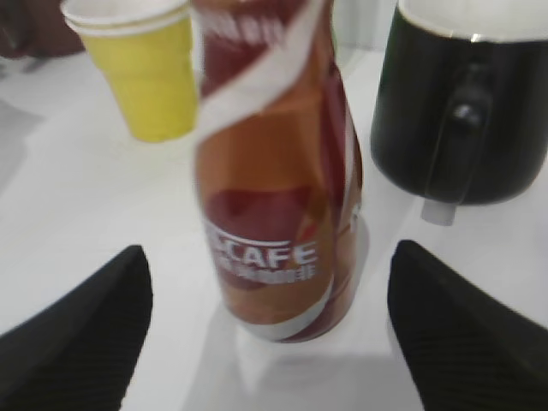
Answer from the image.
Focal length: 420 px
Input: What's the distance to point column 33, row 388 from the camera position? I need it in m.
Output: 0.065 meters
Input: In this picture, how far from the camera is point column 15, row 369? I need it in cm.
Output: 6.6 centimeters
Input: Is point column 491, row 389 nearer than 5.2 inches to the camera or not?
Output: yes
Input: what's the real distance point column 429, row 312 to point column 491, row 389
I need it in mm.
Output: 26 millimeters
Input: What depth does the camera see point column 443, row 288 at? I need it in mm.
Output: 92 millimeters
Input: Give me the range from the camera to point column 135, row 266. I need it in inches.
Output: 4.3 inches
